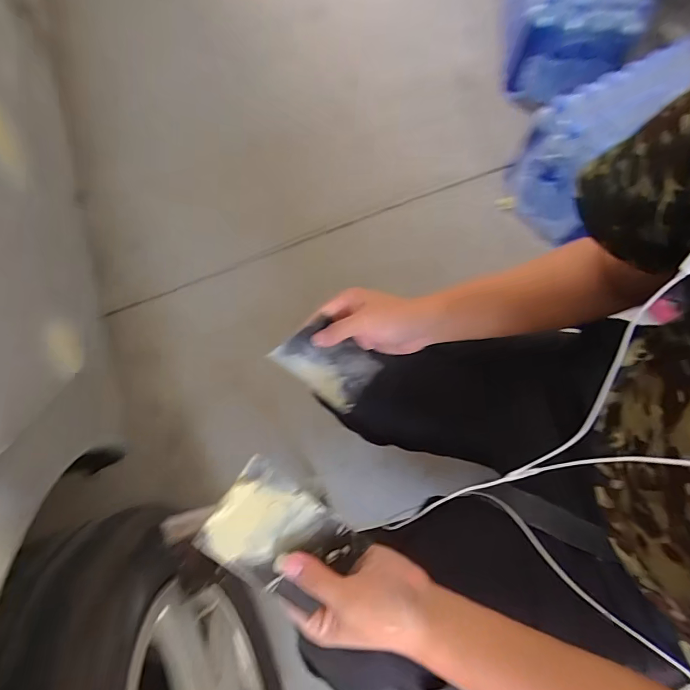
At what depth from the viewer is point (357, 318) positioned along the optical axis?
1.522ft

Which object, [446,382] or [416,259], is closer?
[446,382]

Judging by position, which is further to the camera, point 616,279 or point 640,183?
point 616,279

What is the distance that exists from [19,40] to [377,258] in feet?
2.97

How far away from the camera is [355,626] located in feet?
1.07

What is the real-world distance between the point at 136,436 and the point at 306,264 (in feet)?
1.55

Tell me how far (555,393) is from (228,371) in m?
0.60

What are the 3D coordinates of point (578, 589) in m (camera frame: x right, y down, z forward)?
(0.236, 0.248, 0.442)

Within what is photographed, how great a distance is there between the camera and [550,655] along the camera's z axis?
13.60 inches

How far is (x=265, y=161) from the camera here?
56.18 inches

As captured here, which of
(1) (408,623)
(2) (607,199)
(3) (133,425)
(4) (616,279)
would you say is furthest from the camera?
(3) (133,425)

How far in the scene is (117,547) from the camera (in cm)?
43.2

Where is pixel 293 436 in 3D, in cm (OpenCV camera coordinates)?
(-10.5, 18.6, 88.7)

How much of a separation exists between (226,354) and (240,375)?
0.166ft

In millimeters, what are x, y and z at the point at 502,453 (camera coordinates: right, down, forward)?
(203, 139, 562)

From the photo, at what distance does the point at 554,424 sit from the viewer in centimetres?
54.3

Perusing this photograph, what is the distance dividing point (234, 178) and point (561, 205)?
3.331 feet

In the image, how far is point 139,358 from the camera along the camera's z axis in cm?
84.9

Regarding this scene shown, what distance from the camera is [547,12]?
969 millimetres

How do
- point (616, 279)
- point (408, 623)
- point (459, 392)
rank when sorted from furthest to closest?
1. point (459, 392)
2. point (616, 279)
3. point (408, 623)

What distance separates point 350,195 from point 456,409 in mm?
1092

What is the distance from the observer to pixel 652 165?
325 millimetres

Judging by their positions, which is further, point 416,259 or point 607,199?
point 416,259
